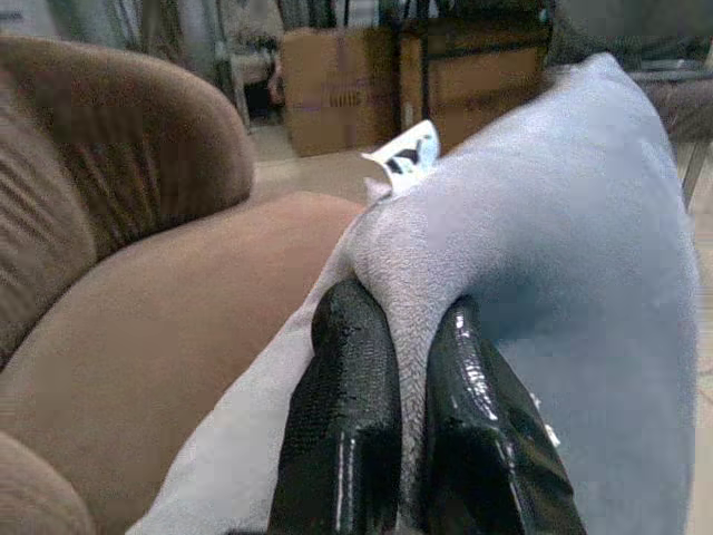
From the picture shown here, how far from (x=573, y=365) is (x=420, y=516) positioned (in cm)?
6.3

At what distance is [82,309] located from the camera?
1.881 ft

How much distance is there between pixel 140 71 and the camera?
2.435 feet

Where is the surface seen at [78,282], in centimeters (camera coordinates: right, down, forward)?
(-40.2, 1.9, 65.9)

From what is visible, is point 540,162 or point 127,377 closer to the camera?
point 540,162

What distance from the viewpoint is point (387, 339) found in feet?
0.23

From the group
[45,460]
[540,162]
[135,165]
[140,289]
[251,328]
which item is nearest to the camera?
[540,162]

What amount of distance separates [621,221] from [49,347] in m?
0.58

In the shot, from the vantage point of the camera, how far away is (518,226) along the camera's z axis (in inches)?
4.08

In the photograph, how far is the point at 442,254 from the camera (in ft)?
0.27

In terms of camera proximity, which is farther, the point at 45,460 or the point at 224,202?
the point at 224,202

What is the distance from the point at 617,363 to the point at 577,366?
0.57 inches

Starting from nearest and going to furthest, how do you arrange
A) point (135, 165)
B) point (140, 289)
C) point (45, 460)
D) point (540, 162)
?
point (540, 162)
point (45, 460)
point (140, 289)
point (135, 165)

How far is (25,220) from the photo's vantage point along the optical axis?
59.3cm

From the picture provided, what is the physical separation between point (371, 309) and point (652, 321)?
0.317 ft

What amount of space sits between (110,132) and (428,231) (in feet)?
2.52

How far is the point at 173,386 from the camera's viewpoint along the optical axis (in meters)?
0.43

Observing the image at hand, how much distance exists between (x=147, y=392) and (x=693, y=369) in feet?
1.39

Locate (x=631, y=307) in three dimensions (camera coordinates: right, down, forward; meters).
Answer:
(0.076, 0.011, 0.125)

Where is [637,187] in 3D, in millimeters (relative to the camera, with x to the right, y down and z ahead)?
(93, -27, 151)

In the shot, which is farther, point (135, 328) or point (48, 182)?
point (48, 182)

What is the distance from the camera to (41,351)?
0.51m

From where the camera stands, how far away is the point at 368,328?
0.07 metres
